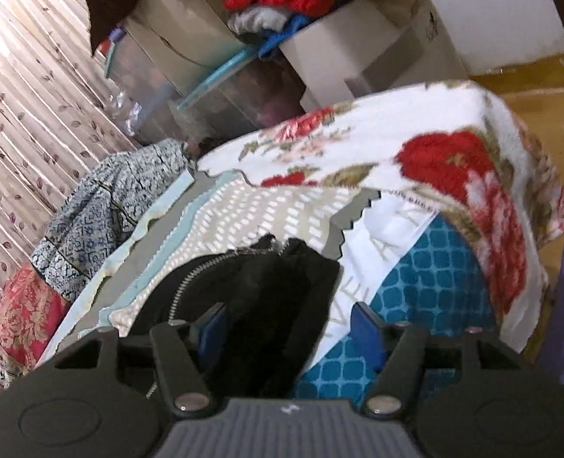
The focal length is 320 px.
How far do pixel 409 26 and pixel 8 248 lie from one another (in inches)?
61.34

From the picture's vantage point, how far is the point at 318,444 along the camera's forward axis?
44 millimetres

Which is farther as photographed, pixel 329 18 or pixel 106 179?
pixel 106 179

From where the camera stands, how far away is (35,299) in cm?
59.9

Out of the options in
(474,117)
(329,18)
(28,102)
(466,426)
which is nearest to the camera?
(466,426)

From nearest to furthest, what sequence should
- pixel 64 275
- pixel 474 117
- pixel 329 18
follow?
pixel 474 117 → pixel 329 18 → pixel 64 275

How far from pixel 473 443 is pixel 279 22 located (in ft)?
1.738

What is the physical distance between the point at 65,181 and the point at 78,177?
0.210ft

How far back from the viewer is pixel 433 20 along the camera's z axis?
0.479 metres

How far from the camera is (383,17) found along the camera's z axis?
0.421 metres

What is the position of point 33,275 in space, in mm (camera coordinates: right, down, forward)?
(-626, 116, 628)

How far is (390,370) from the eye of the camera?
2.58 inches

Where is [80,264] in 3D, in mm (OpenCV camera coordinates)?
(-474, 84, 652)

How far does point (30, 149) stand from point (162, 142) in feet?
2.671

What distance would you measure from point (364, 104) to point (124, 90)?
45.68 inches

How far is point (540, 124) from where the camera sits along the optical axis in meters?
0.904

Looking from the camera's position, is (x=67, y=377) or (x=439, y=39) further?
(x=439, y=39)

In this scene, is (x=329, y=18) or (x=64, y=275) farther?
(x=64, y=275)

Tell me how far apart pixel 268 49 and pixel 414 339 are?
0.518m

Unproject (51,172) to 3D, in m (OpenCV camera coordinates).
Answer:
(-0.972, -0.237, 1.092)

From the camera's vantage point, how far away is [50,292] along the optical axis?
615 millimetres

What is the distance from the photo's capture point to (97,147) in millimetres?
1195

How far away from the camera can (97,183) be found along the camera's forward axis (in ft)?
2.561
